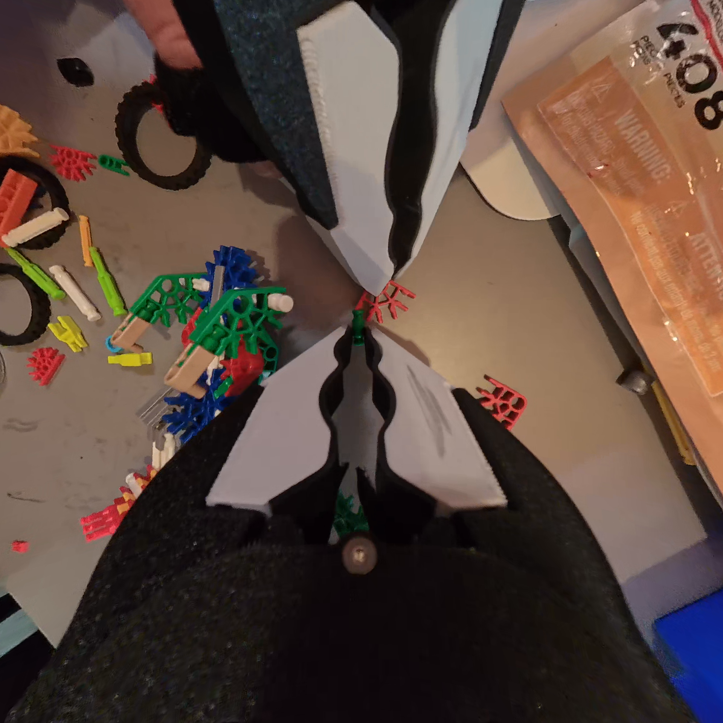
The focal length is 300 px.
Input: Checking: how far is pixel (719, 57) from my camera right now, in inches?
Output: roughly 5.0 in
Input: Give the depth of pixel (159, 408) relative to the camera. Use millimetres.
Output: roughly 152 mm
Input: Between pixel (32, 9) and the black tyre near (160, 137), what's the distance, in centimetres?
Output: roughly 8.4 cm
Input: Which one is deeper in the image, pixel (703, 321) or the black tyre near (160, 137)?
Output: the black tyre near (160, 137)
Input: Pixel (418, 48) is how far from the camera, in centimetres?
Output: roughly 7.5 cm
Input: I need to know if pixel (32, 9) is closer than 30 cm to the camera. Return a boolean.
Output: true
